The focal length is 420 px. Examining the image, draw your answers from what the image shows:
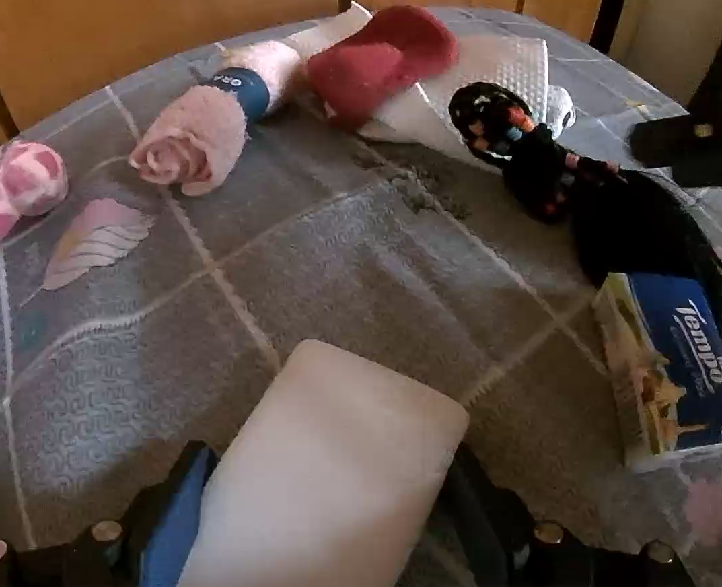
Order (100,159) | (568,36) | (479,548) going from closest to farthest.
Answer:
(479,548), (100,159), (568,36)

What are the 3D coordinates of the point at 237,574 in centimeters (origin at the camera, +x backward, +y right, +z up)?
(-8.0, -2.9, -6.7)

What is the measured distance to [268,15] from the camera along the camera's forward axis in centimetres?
36.0

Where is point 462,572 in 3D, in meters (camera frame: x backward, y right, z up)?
(-0.097, 0.032, -0.079)

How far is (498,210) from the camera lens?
0.193 m

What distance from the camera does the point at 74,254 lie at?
160 millimetres

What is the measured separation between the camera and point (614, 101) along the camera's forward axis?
320mm

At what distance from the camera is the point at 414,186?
0.198 m

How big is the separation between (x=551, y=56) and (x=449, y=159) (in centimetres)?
29.8

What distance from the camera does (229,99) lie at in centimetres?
18.1

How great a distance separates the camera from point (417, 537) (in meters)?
0.090

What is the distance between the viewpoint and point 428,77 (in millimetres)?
207

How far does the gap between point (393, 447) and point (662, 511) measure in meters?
0.110

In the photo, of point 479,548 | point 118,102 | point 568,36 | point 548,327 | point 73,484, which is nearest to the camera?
point 479,548

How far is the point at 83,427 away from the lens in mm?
114

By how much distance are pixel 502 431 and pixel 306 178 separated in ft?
0.470

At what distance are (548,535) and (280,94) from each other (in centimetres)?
23.6

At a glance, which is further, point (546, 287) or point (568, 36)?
point (568, 36)

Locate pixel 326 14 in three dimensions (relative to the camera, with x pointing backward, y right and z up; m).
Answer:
(-0.400, -0.031, 0.326)

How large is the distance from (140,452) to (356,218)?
12.8 centimetres

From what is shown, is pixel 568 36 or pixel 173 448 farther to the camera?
pixel 568 36

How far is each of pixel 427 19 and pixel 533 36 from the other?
1.076 ft
